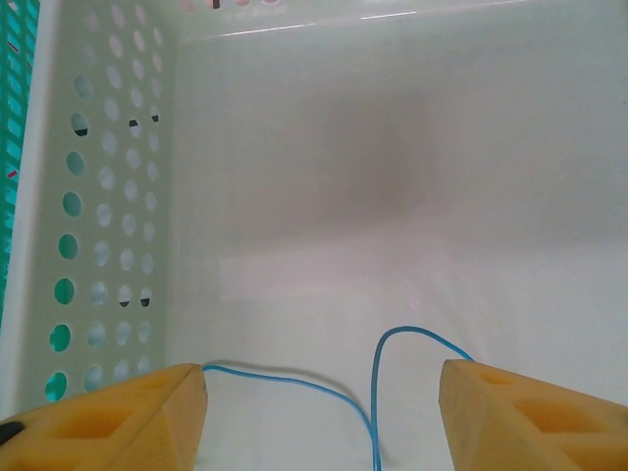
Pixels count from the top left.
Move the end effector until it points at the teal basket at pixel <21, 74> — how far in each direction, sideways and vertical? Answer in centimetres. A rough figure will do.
Shift 13 cm left and 6 cm up.
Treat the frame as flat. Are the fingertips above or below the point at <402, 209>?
The fingertips appear below the point at <402, 209> in the frame.
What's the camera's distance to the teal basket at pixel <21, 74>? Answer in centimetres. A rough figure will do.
The teal basket at pixel <21, 74> sits about 17 cm away.
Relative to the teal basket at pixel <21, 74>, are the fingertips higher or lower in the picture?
The fingertips are lower in the picture.
